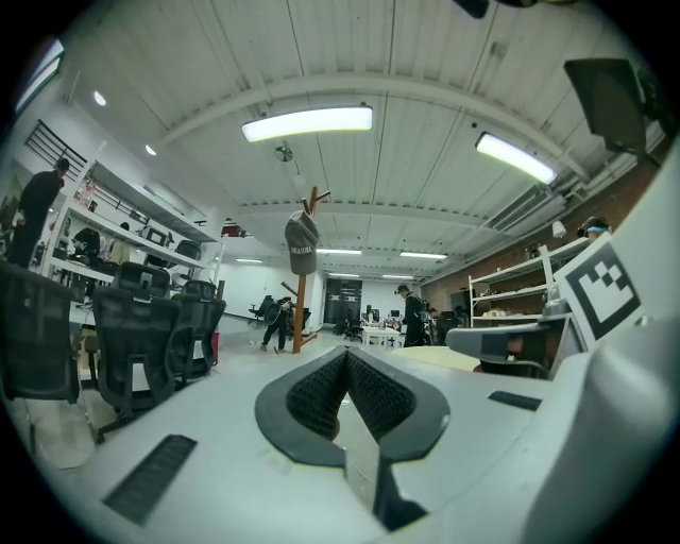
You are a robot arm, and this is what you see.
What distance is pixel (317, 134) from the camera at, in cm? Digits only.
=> 143.9
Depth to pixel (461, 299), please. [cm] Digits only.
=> 383.7
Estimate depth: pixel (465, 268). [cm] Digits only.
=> 424.4
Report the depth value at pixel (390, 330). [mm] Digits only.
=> 2719
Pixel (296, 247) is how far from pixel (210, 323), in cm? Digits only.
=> 123.2
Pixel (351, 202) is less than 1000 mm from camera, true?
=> No.
